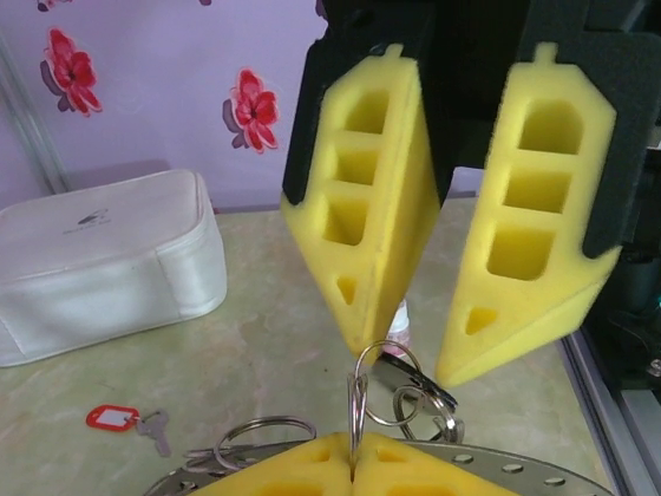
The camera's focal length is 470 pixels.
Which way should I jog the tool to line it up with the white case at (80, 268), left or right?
Compared with the jaws, the white case is off to the left.

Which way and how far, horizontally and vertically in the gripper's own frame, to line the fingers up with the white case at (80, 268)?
To center the white case at (80, 268) on the tool axis, the gripper moves 26 centimetres to the left and 13 centimetres down.

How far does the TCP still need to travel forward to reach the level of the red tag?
Only counting the approach direction, the red tag is forward of the fingertip plane by 21 centimetres.

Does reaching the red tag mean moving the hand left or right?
Aligning the TCP with the red tag requires a shift to the left.

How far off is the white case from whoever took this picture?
The depth of the white case is 43 centimetres.

